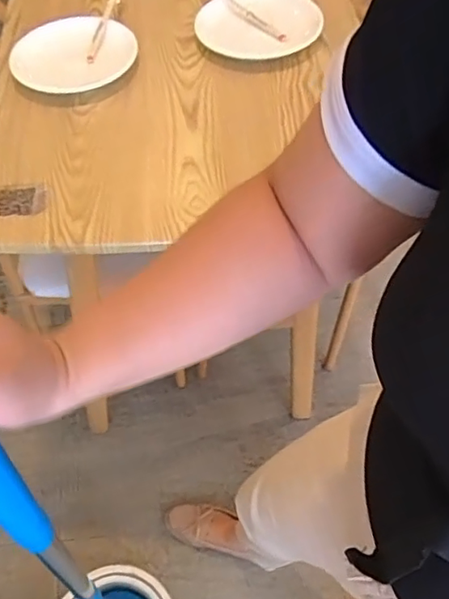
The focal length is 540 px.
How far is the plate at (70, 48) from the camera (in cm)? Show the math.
Edge pixels: (10, 73), (136, 39)
Real span ≈ 20.2 cm
Span in the image = √((136 − 10)² + (73 − 39)²) = 131 px
Distance = focal length × real span / span in the image = 540 × 20.2 / 131 = 83.3 cm
